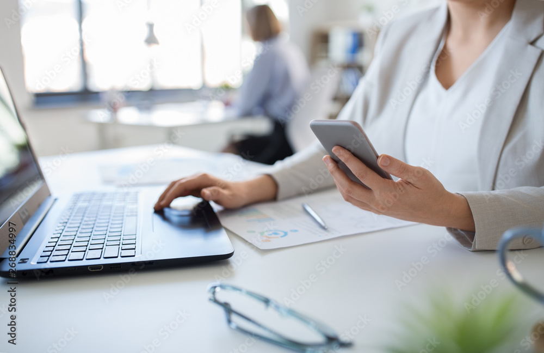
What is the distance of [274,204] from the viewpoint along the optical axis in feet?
3.11

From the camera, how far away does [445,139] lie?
995mm

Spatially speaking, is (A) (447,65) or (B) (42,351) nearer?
(B) (42,351)

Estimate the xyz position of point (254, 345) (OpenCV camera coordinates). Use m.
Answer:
(-0.02, 0.17, 0.45)

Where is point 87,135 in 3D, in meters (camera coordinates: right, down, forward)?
(-1.70, -0.38, 4.00)

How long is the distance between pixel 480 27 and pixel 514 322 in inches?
38.6

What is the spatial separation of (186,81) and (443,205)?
14.3 feet

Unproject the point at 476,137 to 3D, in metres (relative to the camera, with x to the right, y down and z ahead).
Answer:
(0.42, -0.08, 0.90)

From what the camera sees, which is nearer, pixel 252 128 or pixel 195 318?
pixel 195 318

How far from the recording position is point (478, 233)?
0.68m

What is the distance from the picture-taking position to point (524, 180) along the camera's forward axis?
2.77 feet

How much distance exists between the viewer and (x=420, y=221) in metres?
0.71

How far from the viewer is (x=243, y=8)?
16.4 feet

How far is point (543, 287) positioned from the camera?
1.91 feet

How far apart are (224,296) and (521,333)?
0.37 m

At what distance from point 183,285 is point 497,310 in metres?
0.43

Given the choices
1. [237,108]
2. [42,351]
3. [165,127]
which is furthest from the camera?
[237,108]

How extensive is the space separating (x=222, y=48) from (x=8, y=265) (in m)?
4.62

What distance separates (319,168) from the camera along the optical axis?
107 centimetres

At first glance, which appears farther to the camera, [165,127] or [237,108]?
[237,108]

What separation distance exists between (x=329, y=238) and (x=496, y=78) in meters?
0.49

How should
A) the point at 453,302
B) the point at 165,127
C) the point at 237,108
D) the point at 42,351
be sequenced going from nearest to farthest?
1. the point at 453,302
2. the point at 42,351
3. the point at 165,127
4. the point at 237,108

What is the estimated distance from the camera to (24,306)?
525mm
